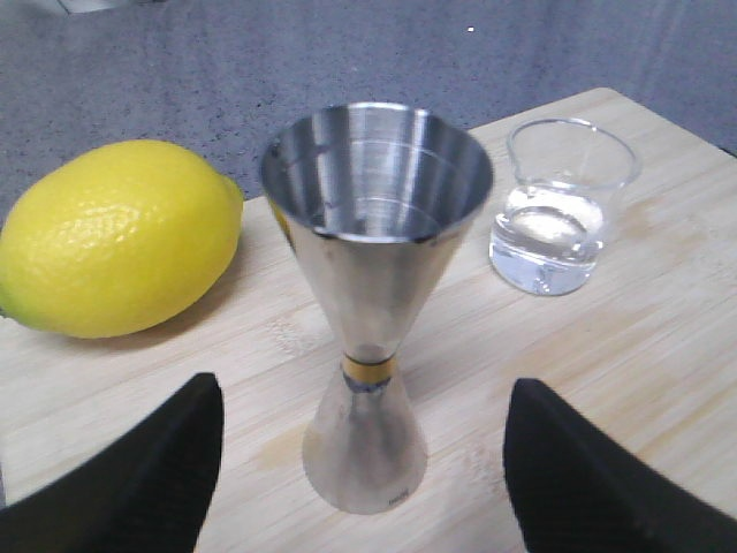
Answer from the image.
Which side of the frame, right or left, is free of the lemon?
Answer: Right
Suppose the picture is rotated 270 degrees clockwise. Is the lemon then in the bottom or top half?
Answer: Bottom
